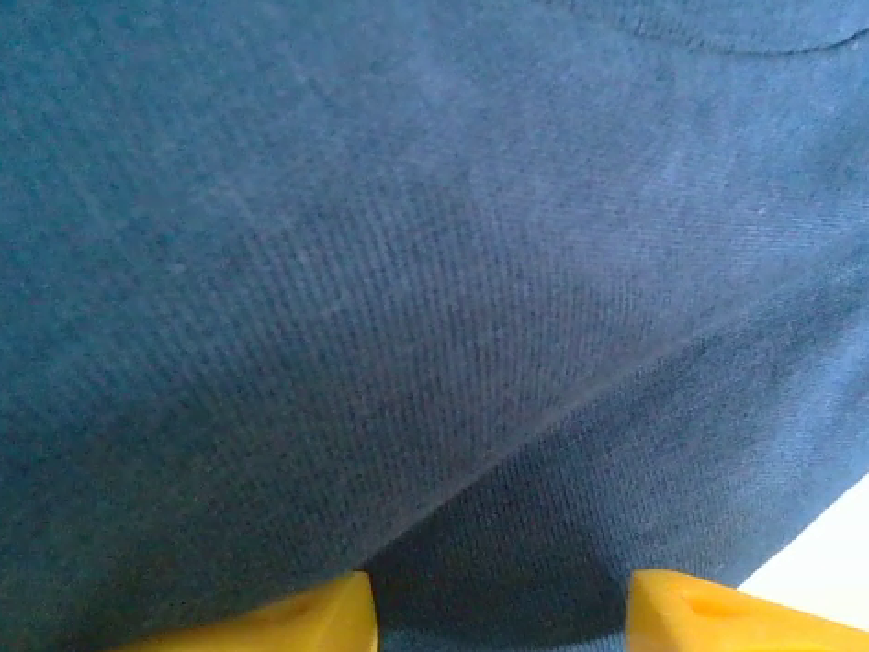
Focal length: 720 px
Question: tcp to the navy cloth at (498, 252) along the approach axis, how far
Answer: Still 1.3 centimetres.

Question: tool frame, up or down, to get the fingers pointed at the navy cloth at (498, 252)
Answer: Go up.

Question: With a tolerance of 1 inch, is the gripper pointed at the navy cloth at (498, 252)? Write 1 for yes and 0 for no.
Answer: 0

